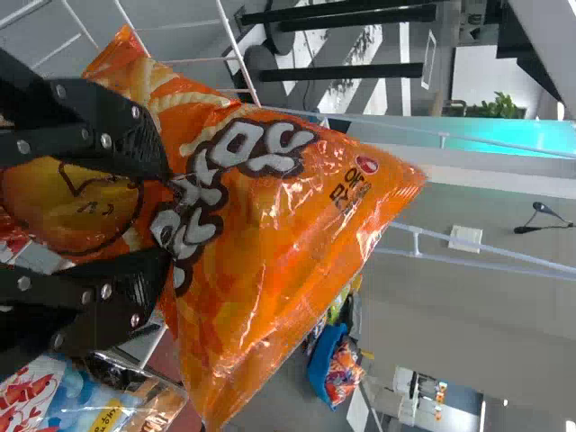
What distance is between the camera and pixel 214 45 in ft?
5.535

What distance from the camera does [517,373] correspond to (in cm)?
145.8

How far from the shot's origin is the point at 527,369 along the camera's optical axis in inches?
54.72

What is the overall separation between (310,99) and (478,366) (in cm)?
204.4

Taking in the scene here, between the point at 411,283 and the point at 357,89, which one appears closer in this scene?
the point at 411,283

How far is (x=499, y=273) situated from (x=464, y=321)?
23.0 cm

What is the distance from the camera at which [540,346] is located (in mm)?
1232

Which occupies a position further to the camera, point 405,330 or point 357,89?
point 357,89

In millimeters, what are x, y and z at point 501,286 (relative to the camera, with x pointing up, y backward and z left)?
(-270, -1304, -777)

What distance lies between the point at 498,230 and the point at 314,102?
1.760 m

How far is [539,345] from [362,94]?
3.119 metres

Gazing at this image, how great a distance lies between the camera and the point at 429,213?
64.08 inches

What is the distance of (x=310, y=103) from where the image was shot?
2710 mm

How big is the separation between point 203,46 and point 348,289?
125.8cm

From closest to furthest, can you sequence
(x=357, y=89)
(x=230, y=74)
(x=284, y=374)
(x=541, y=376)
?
(x=284, y=374) < (x=541, y=376) < (x=230, y=74) < (x=357, y=89)

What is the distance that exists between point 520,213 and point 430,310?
22.83 inches

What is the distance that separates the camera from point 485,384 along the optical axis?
1.670 metres

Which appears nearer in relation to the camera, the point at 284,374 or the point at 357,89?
the point at 284,374

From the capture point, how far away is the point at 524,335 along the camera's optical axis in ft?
3.993

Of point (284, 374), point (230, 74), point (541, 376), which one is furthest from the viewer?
point (230, 74)

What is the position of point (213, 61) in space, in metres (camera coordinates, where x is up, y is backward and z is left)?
(0.732, -1.692, 0.375)

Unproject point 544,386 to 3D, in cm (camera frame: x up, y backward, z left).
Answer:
(-71.4, -145.0, -104.3)

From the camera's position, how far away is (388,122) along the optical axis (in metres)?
2.223
